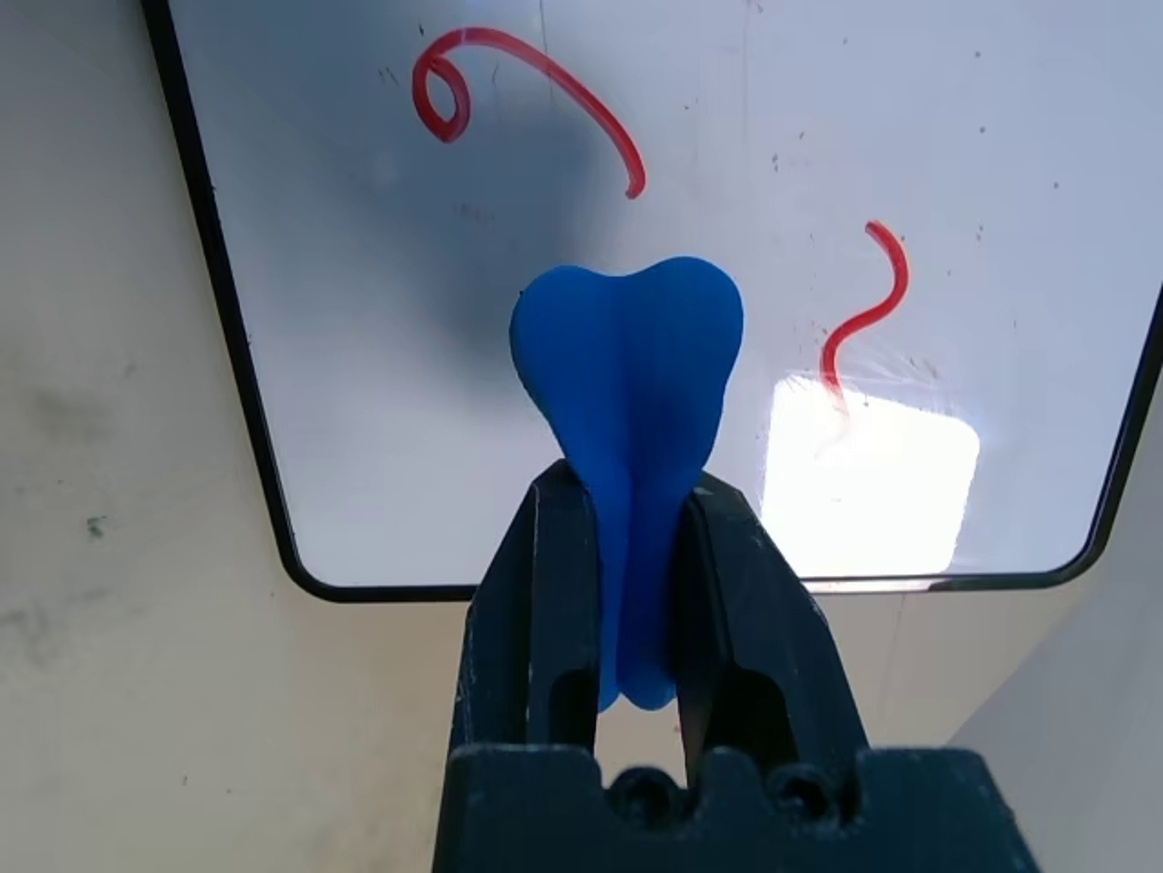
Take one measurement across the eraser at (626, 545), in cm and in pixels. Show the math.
Physical size ≈ 6.8 cm
Edge pixels: (626, 275), (626, 695)
Apparent size = 695 - 275 = 420 px
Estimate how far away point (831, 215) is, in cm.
16.0
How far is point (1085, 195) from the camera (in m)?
0.16
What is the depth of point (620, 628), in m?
0.11
